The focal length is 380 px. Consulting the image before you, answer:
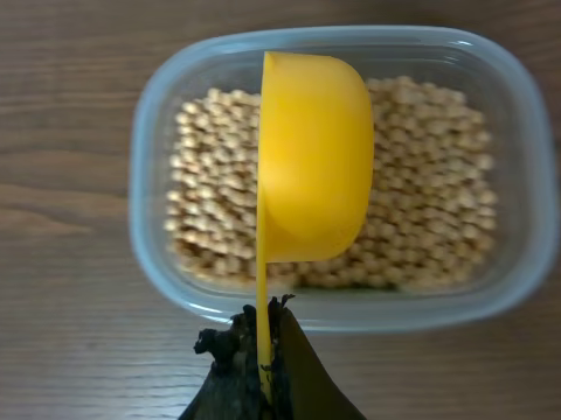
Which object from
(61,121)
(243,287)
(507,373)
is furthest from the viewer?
(61,121)

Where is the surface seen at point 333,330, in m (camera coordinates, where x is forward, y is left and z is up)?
(0.142, -0.019, -0.045)

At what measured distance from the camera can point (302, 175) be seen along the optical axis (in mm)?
98

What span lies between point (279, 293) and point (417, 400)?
0.350 feet

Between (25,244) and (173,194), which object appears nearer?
(173,194)

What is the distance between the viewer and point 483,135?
6.62 inches

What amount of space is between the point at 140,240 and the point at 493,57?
0.512 feet

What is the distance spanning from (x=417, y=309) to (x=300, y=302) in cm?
4.2

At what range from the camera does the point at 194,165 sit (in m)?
0.168

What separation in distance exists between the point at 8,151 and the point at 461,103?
0.257 m

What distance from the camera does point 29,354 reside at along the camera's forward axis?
0.207 m

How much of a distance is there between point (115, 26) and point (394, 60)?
182 mm

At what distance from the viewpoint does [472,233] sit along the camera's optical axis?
163mm

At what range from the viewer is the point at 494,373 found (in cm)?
20.6

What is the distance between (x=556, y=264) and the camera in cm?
21.6

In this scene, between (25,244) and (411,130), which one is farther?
(25,244)

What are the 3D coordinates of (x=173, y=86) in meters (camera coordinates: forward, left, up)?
(0.156, 0.045, 0.052)

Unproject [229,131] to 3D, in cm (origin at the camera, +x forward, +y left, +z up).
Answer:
(17.2, 2.3, 3.6)

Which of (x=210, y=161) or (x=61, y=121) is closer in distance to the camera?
(x=210, y=161)

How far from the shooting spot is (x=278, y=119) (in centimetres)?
10.0

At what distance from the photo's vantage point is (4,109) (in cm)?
23.0

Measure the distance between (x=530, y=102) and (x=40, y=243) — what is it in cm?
25.6

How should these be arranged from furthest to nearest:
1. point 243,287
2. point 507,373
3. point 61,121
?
point 61,121 > point 507,373 > point 243,287
